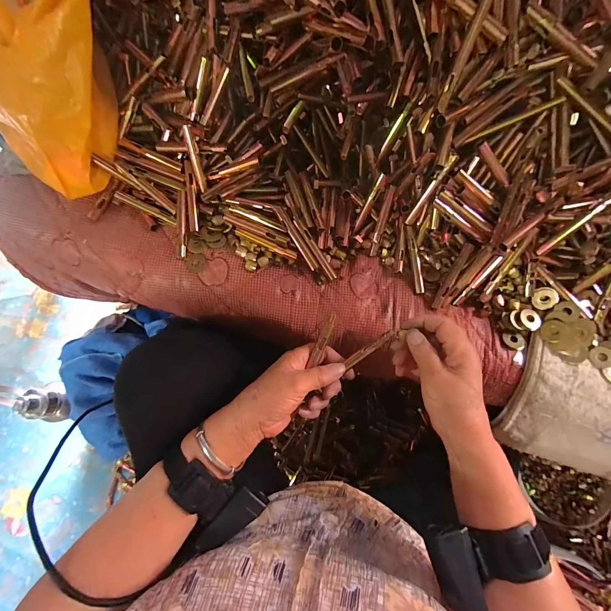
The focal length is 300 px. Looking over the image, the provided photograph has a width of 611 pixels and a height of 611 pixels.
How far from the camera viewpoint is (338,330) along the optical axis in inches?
14.68

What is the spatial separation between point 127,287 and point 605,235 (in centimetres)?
56.4

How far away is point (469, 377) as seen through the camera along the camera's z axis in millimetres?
272

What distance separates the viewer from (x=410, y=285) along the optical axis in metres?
0.389

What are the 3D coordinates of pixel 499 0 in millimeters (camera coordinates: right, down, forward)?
(175, -273, 294)

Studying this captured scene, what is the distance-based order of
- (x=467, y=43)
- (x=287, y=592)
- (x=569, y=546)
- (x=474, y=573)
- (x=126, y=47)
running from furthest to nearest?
1. (x=569, y=546)
2. (x=126, y=47)
3. (x=467, y=43)
4. (x=474, y=573)
5. (x=287, y=592)

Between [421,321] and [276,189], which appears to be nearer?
[421,321]

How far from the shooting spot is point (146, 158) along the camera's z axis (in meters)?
0.399

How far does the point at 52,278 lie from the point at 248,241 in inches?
13.24

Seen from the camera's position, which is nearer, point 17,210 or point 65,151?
point 65,151

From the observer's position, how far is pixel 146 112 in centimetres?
38.6

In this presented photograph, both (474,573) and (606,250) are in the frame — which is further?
(606,250)

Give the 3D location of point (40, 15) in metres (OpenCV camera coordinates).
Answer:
(-0.243, -0.264, 0.296)

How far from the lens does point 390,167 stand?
39.2 centimetres

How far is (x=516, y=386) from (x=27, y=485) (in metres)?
1.069

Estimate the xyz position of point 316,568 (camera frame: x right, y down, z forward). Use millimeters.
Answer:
(9, 216, 236)

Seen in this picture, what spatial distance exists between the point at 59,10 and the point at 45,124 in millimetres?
100

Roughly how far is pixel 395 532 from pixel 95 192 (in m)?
0.529

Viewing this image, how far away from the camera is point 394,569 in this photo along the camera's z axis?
288mm

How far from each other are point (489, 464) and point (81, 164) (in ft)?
1.681

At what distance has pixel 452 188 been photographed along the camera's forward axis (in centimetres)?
35.8

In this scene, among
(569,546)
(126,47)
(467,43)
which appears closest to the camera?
(467,43)

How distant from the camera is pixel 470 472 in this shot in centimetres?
26.0
